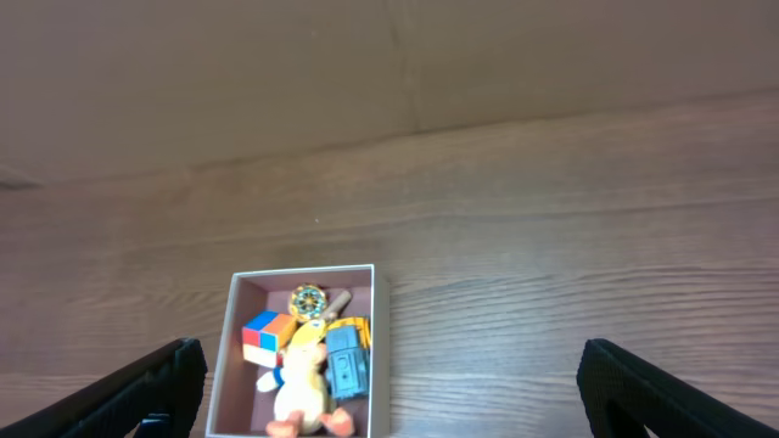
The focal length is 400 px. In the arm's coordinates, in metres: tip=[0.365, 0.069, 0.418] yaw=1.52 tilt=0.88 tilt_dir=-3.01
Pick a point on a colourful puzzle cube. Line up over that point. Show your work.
Colourful puzzle cube: at (269, 330)
Spot straight below the gripper: (463, 392)
Error right in the picture ≈ -0.235 m
Error up in the picture ≈ 0.069 m
Picture right, in the arm's axes = (cos(yaw), sin(yaw)) = (cos(1.52), sin(1.52)) = (0.051, 0.999)
Picture up, in the arm's axes = (-sin(yaw), cos(yaw)) = (-0.999, 0.051)
Move = error right · picture right + error up · picture up = -0.235 · (0.051, 0.999) + 0.069 · (-0.999, 0.051) = (-0.081, -0.231) m
Target = tip + move = (0.365, 0.069) + (-0.081, -0.231) = (0.284, -0.162) m
Distance to move = √((-0.081)² + (-0.231)²) = 0.245 m
Lined up before the move (within 0.02 m)? 0.245 ≥ 0.02, so no
